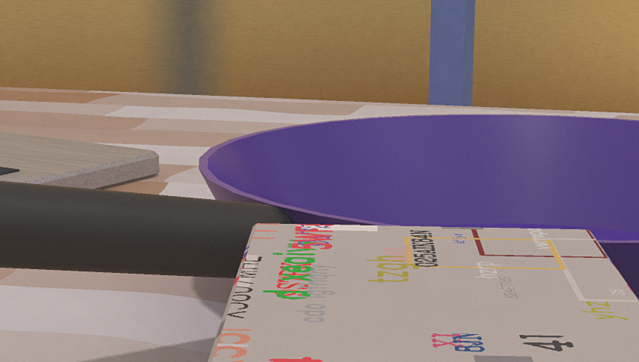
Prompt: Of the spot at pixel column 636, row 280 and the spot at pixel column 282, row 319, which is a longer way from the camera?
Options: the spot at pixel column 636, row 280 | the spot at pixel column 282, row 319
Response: the spot at pixel column 636, row 280

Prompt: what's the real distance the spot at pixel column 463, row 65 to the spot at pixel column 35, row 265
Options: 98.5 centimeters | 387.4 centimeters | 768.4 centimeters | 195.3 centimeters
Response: 195.3 centimeters

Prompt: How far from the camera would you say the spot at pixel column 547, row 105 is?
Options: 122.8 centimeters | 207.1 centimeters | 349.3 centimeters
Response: 349.3 centimeters

